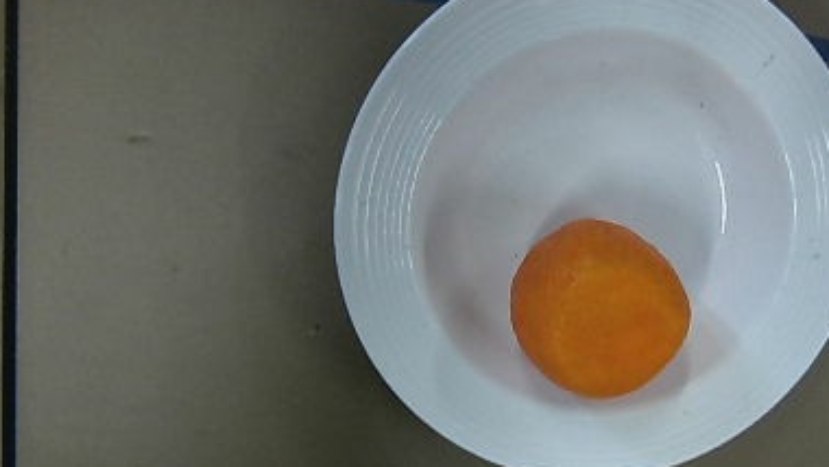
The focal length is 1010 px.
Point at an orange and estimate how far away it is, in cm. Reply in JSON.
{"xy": [598, 304], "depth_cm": 38.4}
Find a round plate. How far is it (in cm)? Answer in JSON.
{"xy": [622, 86], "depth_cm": 41.7}
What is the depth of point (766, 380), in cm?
45.1
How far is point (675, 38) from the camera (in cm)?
40.0
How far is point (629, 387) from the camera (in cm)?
40.2
